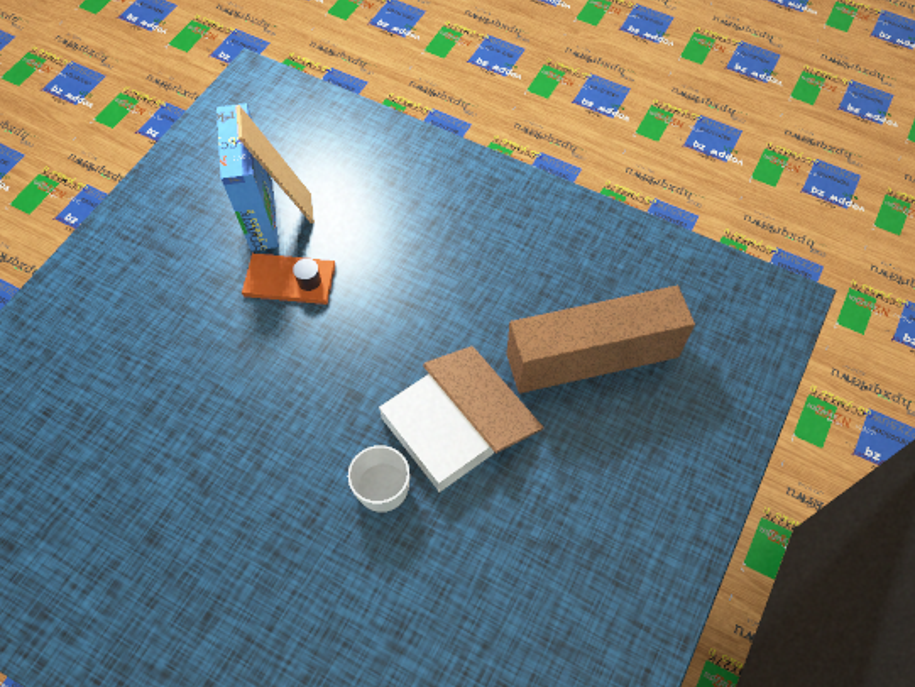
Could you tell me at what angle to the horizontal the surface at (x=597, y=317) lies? approximately 0°
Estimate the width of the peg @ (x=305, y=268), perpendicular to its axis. approximately 3cm
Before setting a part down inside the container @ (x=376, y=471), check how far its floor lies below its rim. approximately 4cm
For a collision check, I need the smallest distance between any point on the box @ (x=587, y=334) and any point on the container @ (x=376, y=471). approximately 15cm
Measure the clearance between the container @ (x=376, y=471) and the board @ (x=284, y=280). approximately 20cm
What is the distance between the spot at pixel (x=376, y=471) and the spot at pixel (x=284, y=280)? approximately 25cm
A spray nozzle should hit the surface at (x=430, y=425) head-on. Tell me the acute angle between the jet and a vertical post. approximately 0°
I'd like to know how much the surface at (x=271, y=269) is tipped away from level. approximately 0°
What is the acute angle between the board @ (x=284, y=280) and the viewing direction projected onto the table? approximately 83°
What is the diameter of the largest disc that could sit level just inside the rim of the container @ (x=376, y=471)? approximately 5cm
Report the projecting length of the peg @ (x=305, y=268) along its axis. approximately 2cm
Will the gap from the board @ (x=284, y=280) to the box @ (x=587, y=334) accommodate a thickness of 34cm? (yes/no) no
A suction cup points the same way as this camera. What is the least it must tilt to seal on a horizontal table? approximately 30°
